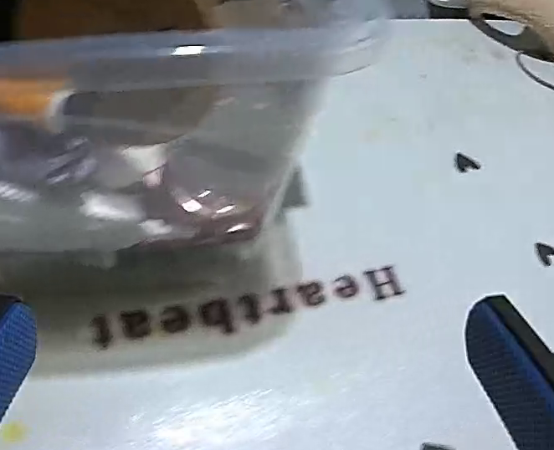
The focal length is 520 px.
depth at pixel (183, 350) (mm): 318
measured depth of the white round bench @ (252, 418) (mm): 298
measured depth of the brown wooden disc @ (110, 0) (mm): 168
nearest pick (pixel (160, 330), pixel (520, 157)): pixel (160, 330)
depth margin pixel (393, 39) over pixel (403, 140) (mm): 110
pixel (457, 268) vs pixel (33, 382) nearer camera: pixel (33, 382)
